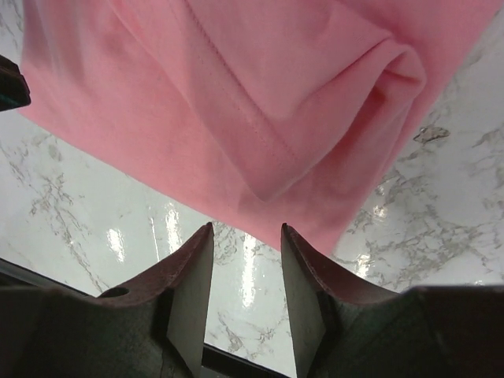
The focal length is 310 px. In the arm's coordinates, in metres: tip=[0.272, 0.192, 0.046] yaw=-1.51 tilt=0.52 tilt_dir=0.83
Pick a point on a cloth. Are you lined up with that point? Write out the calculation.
Cloth: at (264, 113)
Where the gripper would land: (262, 208)
Error right in the image ≈ 0.006 m
Error up in the image ≈ 0.057 m
Image right, in the arm's axes = (cos(yaw), sin(yaw)) = (cos(-1.51), sin(-1.51)) = (0.061, -0.998)
Image up, in the arm's axes = (-sin(yaw), cos(yaw)) = (0.998, 0.061)
Move = error right · image right + error up · image up = 0.006 · (0.061, -0.998) + 0.057 · (0.998, 0.061) = (0.057, -0.003) m
Goal = tip + move = (0.272, 0.192) + (0.057, -0.003) = (0.329, 0.189) m
Distance to move = √(0.057² + (-0.003)²) = 0.057 m
Lined up (within 0.02 m)? 0.057 ≥ 0.02, so no
